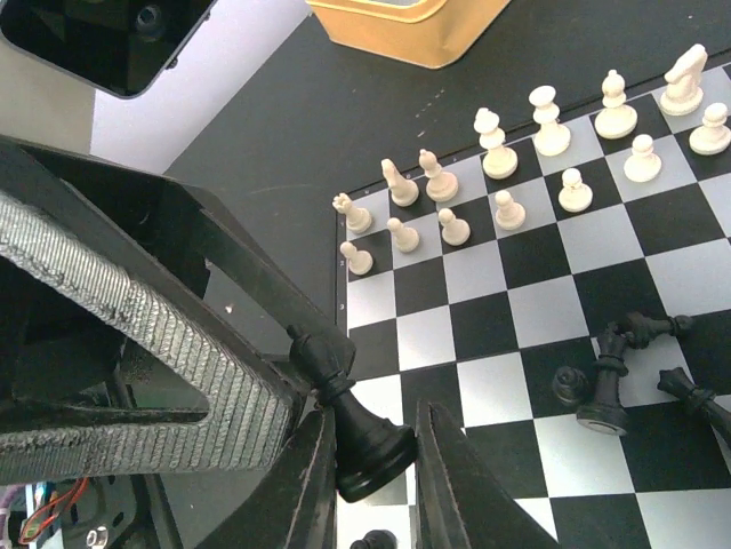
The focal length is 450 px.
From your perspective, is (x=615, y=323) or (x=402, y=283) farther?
(x=402, y=283)

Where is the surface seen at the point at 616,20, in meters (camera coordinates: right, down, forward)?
(0.168, -0.168, 0.291)

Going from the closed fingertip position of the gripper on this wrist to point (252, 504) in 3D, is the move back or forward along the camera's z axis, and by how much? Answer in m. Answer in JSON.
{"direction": "back", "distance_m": 0.039}

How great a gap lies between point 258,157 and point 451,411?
313 millimetres

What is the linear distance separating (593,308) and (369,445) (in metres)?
0.160

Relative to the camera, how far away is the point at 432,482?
0.213 feet

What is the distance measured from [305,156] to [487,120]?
0.650ft

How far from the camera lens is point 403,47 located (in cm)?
36.4

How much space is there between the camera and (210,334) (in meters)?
0.079

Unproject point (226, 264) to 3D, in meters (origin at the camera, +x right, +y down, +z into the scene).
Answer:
(-0.040, -0.003, 0.132)

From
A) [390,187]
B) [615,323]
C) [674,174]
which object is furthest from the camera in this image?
[390,187]

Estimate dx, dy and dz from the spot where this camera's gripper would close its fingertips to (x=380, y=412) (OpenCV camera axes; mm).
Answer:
(8, 38, 139)

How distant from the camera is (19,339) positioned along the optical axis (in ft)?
0.290

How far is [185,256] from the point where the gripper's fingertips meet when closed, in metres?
0.080

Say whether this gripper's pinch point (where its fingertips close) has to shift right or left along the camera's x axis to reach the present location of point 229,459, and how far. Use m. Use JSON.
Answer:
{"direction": "left", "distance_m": 0.026}

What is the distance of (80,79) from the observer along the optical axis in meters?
0.110

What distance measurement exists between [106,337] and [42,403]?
1.78 inches

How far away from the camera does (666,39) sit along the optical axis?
0.266 m

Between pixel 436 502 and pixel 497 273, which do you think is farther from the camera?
pixel 497 273

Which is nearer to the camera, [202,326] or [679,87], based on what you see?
[202,326]

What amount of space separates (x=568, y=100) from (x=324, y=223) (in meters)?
0.183

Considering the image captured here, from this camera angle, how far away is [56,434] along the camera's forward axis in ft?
0.258

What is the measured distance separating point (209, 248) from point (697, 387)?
181 mm

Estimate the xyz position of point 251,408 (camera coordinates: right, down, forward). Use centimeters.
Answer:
(-1.9, 2.3, 7.9)

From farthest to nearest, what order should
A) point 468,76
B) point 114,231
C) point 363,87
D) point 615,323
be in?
point 363,87
point 468,76
point 615,323
point 114,231

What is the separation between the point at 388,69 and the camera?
0.390 metres

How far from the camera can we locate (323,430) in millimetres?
78
